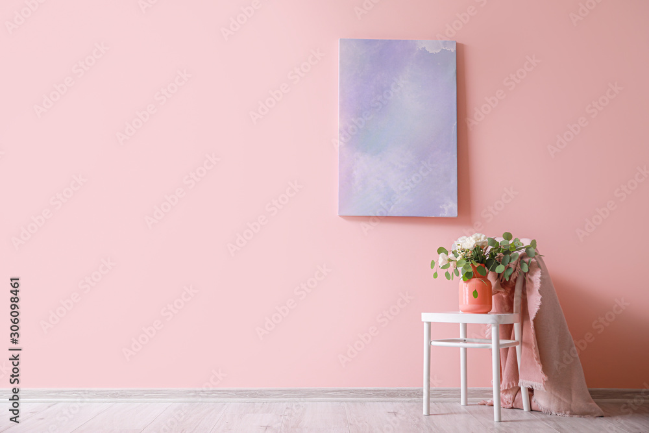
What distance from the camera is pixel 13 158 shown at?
233 cm

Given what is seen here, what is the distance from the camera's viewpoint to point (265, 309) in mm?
2314

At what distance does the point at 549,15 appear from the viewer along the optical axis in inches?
97.3

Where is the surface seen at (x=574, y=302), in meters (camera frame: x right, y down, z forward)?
(1.16, 0.40, 2.37)

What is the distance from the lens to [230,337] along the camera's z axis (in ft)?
7.52

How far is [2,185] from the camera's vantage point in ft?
7.61

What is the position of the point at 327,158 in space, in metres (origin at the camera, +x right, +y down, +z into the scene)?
(0.01, -0.27, 2.39)

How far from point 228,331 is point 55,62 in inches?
58.3

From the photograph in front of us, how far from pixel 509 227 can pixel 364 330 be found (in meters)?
0.83

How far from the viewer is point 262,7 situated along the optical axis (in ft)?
8.00

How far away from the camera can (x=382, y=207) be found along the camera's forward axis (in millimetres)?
2344

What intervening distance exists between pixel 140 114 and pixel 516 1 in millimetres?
1873

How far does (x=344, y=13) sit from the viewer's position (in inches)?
96.1

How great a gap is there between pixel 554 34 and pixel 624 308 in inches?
52.5

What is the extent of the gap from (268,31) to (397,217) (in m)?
1.07

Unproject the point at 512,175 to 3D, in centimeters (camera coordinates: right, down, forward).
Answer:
(88, -19, 241)

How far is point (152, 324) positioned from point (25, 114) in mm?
1127

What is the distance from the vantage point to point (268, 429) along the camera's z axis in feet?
6.00
